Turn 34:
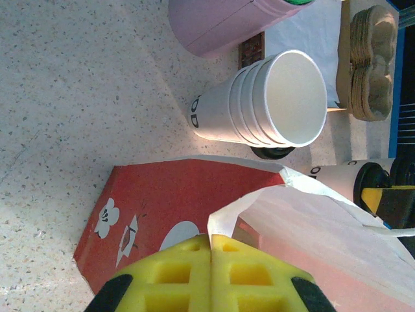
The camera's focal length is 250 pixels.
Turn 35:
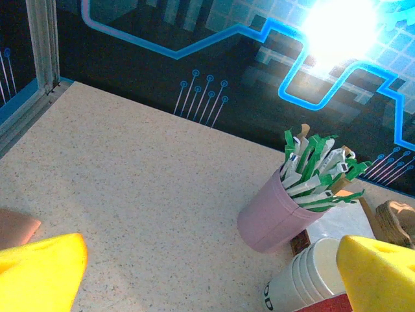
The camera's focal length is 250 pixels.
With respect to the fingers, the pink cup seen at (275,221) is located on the right.
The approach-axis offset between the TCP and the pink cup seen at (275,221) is 10.1 inches.
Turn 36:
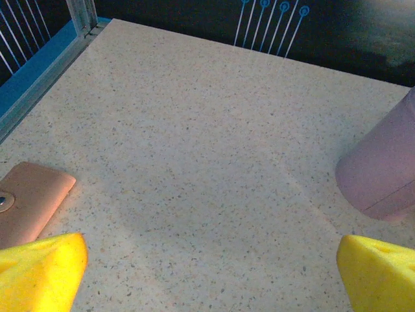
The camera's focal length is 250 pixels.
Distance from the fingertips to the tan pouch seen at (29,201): 10.0 inches.
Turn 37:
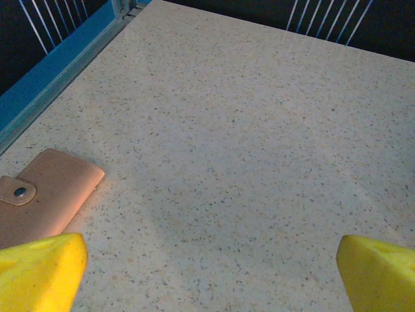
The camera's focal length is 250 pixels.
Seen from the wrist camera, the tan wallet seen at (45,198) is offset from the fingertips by 5.9 inches left.
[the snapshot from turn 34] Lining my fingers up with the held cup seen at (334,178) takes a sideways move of 7.8 inches right.
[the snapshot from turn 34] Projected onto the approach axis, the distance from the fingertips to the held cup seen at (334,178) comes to 11.1 inches.
